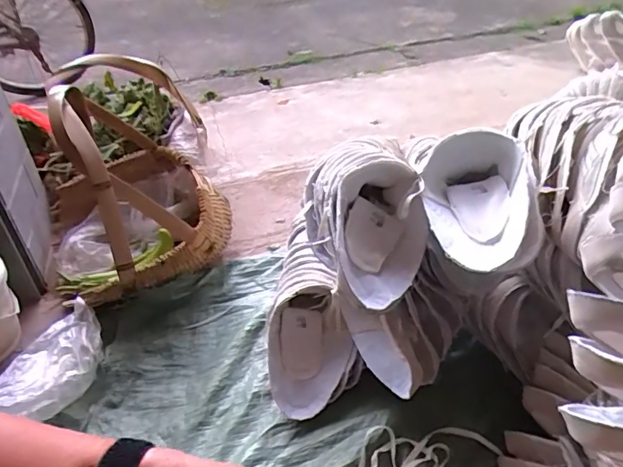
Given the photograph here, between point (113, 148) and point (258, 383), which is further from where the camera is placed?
point (113, 148)

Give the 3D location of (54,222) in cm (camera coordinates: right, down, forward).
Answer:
(-60.8, -2.5, 117.1)

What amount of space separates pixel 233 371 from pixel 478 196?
53.6 centimetres

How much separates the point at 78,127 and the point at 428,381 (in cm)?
68.1

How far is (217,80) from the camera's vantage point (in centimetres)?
220.2

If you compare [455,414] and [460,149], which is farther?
[455,414]

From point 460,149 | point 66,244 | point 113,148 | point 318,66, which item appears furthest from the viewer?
point 318,66

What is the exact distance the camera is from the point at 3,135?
1068mm

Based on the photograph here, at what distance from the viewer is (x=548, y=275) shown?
766 millimetres

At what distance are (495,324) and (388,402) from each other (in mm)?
233

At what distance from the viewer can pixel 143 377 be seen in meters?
0.90

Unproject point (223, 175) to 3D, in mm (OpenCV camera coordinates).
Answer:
(-263, -175, 1484)

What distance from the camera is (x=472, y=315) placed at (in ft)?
2.90

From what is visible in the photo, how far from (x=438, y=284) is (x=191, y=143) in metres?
0.78

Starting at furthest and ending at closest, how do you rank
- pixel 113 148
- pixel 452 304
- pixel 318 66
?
pixel 318 66
pixel 113 148
pixel 452 304

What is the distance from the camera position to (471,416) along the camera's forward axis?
840 mm

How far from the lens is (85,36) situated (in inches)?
68.20

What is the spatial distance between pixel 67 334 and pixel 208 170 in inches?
20.05

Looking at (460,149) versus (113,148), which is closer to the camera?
(460,149)

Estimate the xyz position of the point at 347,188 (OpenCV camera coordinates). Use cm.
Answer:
(5.1, -6.3, 69.1)

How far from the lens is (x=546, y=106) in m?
0.78

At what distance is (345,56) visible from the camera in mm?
2686

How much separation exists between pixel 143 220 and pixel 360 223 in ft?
2.05
